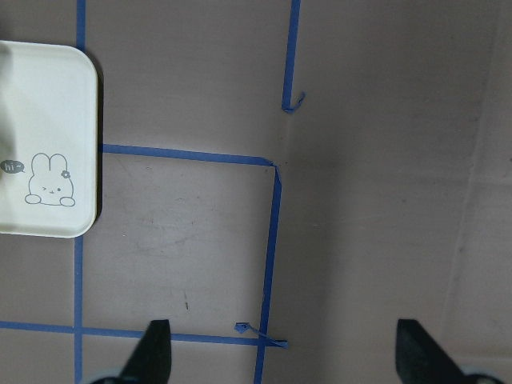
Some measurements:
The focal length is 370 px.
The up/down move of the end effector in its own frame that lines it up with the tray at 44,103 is 5 inches up.
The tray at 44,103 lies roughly 16 inches from the fingertips.
